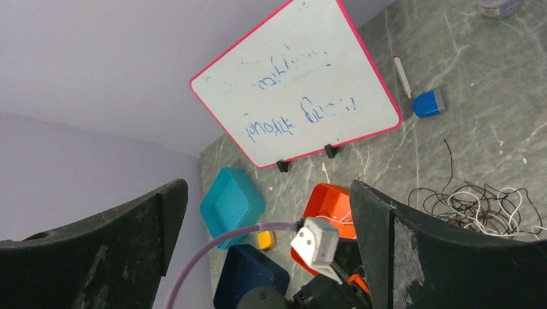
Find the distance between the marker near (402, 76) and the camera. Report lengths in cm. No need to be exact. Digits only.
57

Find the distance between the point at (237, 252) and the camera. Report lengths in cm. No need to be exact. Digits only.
79

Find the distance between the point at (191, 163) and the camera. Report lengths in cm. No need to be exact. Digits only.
106

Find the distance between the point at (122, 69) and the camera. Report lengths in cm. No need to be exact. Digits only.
67

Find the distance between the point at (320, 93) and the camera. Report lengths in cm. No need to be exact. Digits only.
55

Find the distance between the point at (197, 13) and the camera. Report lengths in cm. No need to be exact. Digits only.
58

